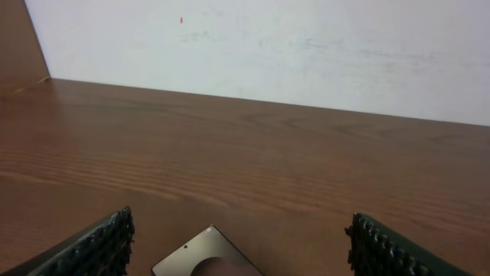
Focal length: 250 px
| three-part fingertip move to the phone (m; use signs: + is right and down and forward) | [-0.038, +0.144, +0.100] |
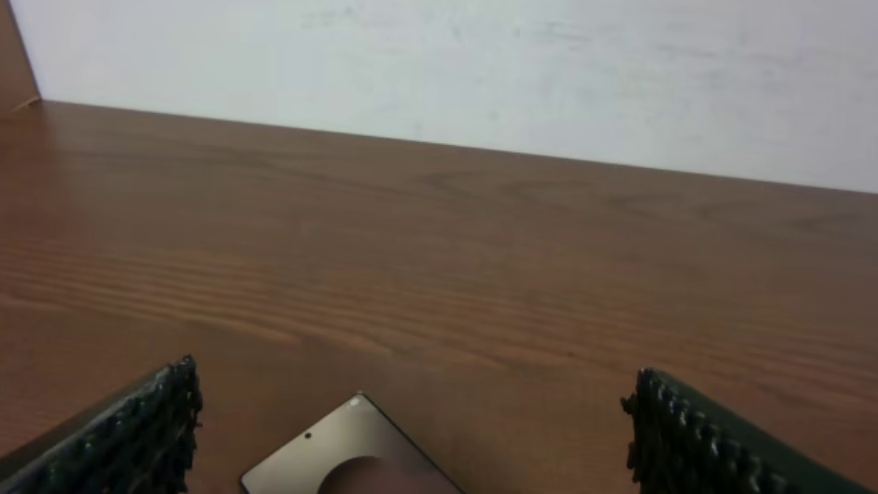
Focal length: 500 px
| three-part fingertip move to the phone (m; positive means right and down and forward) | [-0.036, +0.144, +0.100] |
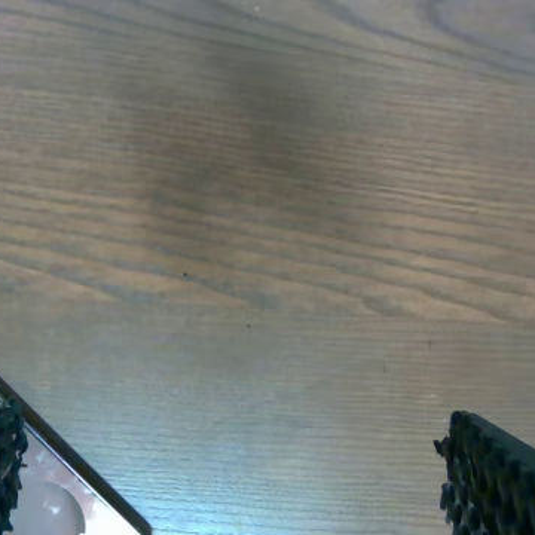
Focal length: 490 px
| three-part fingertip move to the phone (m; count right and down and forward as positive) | [-0.100, +0.173, +0.118] |
